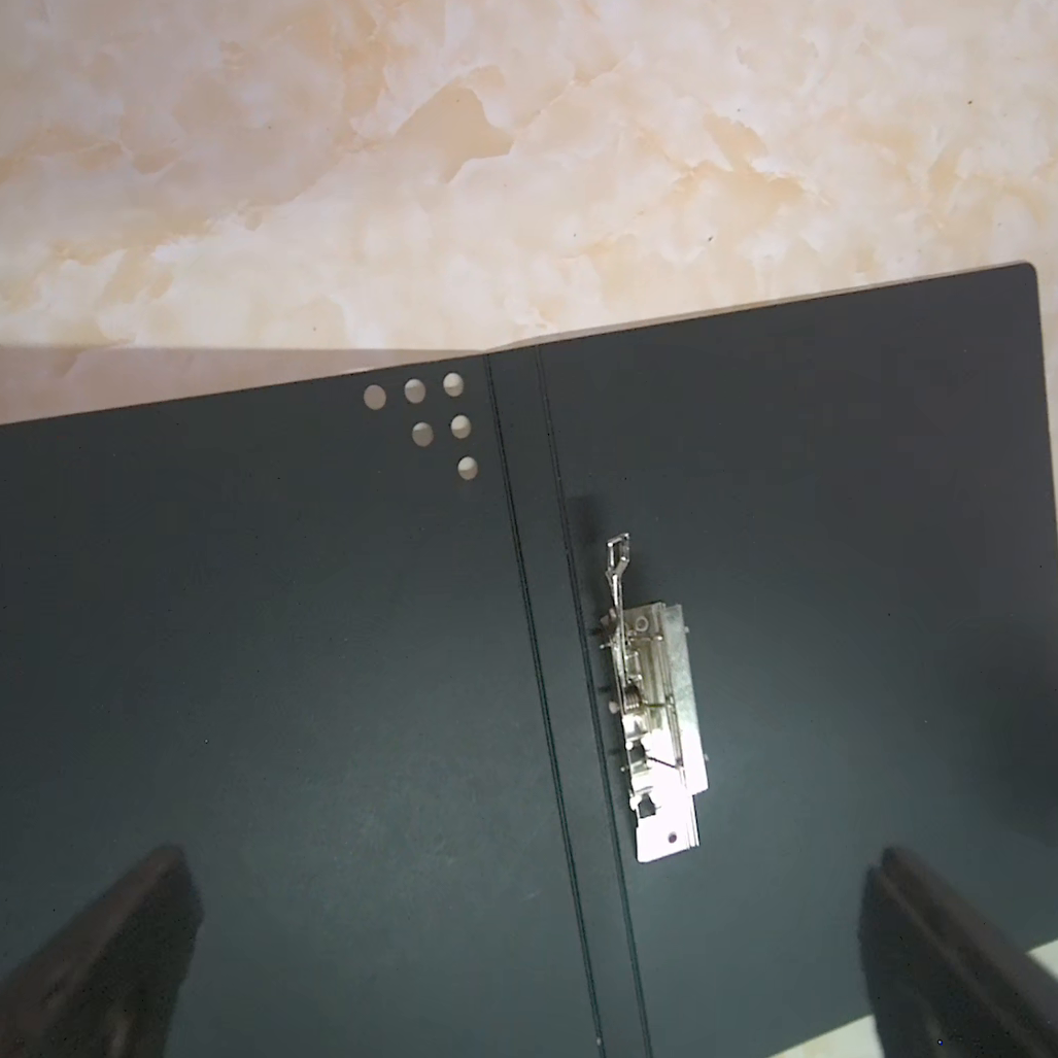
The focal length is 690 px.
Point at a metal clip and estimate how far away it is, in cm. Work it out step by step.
Position in the image: (644, 633)
Opposite edges: (612, 701), (693, 689)
Size in pixels = √((693 − 612)² + (701 − 689)²) = 82 px
Real size ≈ 3.2 cm
Depth = focal length × real size ÷ size in pixels = 690 × 3.2 ÷ 82 = 26.9 cm
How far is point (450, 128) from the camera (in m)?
0.256
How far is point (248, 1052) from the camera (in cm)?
26.0
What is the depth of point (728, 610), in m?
0.291
